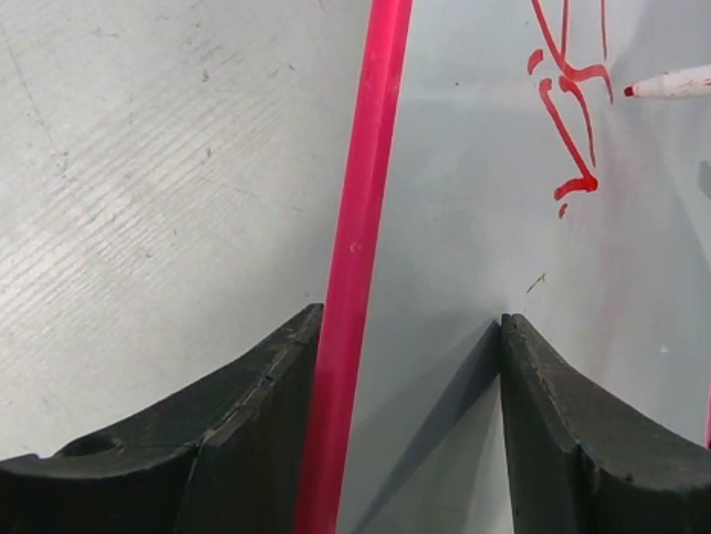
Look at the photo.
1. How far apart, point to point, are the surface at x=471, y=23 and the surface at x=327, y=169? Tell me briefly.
Going straight from the surface at x=471, y=23 to the surface at x=327, y=169 covers 17.1 cm.
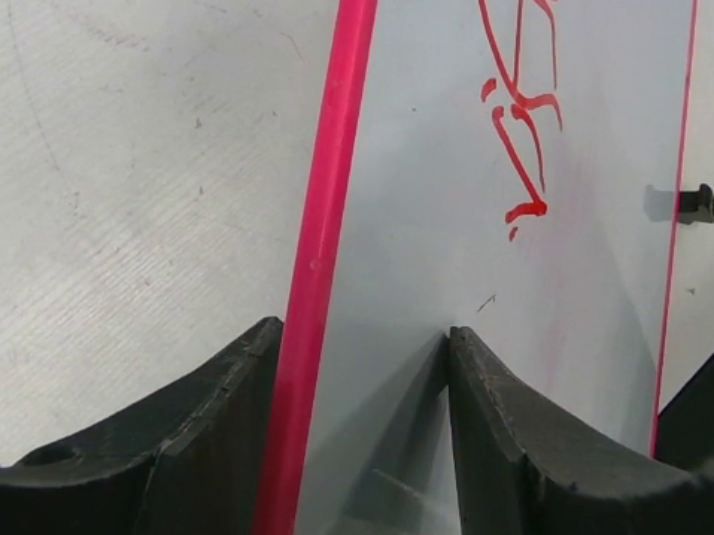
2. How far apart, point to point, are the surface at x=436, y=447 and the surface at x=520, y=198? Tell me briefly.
Going straight from the surface at x=436, y=447 to the surface at x=520, y=198 covers 7.8 cm.
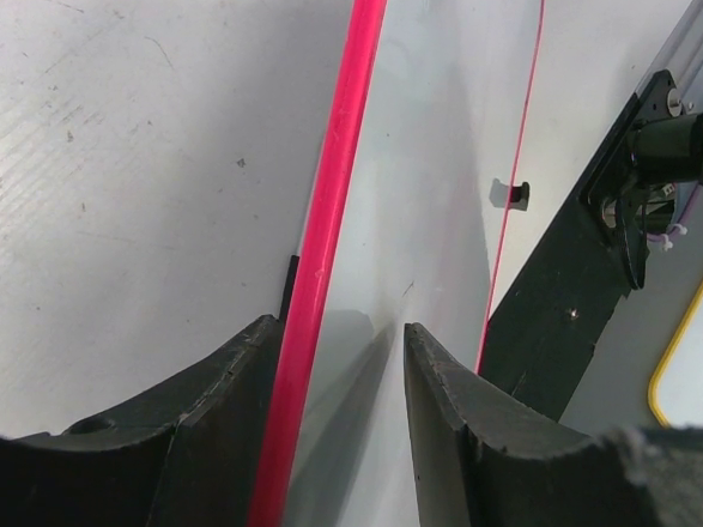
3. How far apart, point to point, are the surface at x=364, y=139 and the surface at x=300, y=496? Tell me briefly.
Going straight from the surface at x=364, y=139 to the surface at x=300, y=496 covers 8.5 cm.
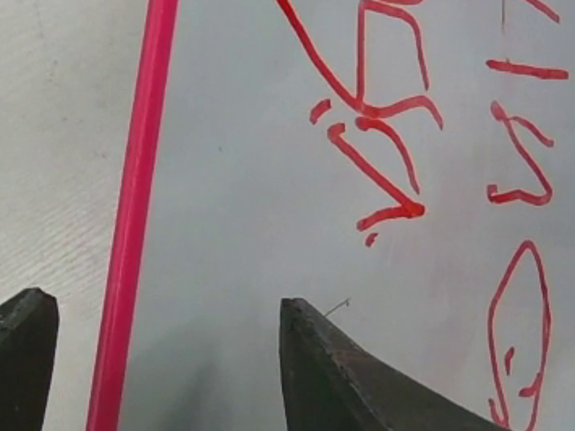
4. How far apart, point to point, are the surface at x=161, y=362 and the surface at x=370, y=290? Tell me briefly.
Going straight from the surface at x=161, y=362 to the surface at x=370, y=290 covers 7.3 cm.
